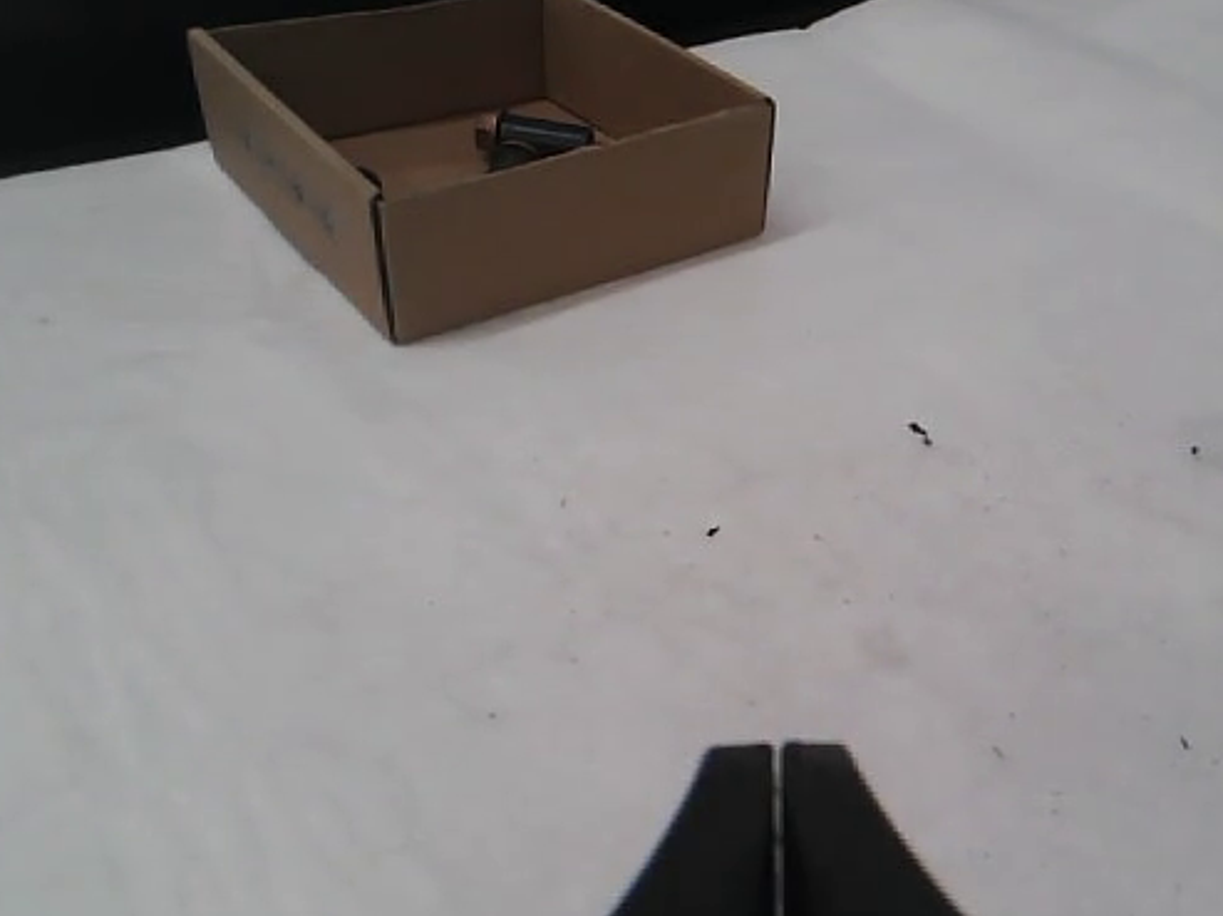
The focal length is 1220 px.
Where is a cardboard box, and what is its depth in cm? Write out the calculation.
Pixel: (641, 192)
Endpoints: (248, 193), (773, 119)
Apparent span = sqrt((773 - 248)^2 + (193 - 119)^2) = 530 px
Actual span: about 18.6 cm
Depth = focal length * actual span / apparent span = 1220 * 18.6 / 530 = 42.8 cm
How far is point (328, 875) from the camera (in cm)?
23.6
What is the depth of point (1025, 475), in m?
0.352
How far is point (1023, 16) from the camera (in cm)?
66.8
